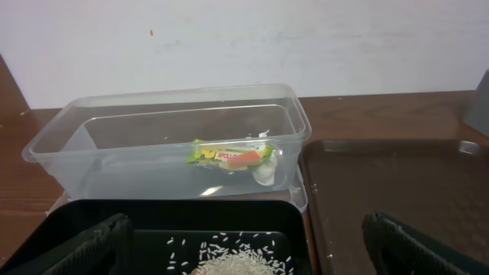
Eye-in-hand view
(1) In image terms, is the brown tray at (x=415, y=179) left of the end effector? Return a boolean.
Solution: False
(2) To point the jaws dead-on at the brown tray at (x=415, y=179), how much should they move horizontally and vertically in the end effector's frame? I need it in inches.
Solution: You'd move 9.4 inches to the right and 5.2 inches down.
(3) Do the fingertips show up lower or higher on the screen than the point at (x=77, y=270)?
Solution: In the camera image, the fingertips appear higher than the point at (x=77, y=270).
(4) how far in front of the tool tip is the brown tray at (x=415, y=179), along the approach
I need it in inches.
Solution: Still 8.5 inches.
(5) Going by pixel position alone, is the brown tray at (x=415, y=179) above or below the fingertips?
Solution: In the 2D image, the brown tray at (x=415, y=179) is above the fingertips.
